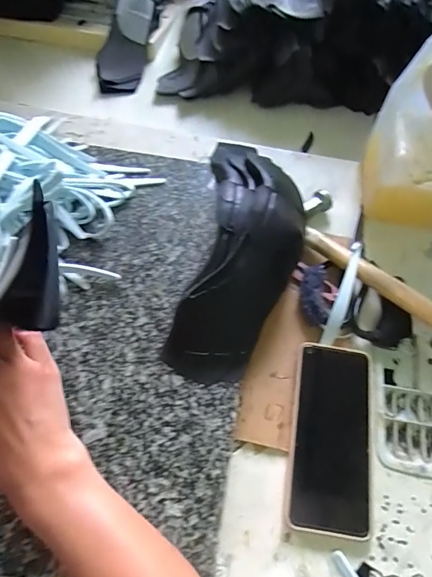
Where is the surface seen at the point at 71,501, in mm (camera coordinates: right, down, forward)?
(-99, 147, 284)

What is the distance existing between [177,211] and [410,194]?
0.925ft

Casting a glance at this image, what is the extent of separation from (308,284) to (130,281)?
199 mm

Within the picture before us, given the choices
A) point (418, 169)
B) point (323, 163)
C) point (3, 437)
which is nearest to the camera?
point (3, 437)

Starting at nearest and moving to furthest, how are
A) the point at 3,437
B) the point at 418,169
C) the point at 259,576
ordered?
1. the point at 3,437
2. the point at 259,576
3. the point at 418,169

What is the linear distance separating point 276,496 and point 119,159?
0.436 m

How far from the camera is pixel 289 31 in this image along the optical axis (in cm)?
55.4

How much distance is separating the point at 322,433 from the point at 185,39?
1.322m

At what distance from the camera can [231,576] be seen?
328mm

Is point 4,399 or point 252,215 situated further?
point 252,215

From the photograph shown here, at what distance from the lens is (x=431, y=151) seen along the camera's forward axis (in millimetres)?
373

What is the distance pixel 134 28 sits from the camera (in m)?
0.637

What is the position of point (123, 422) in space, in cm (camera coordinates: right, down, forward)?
(-8.3, 12.1, 36.3)

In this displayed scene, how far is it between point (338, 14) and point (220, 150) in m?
0.276

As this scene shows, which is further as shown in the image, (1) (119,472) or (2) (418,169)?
(2) (418,169)

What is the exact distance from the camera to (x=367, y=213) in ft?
1.590

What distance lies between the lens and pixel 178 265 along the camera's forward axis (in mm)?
437

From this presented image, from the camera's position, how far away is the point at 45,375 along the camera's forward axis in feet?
1.074

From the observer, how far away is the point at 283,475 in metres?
0.353

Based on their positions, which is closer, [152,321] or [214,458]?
[214,458]

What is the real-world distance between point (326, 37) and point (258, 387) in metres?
0.537

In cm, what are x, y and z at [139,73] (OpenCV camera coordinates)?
(-13.2, -37.7, 64.8)

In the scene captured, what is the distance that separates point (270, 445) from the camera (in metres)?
0.366
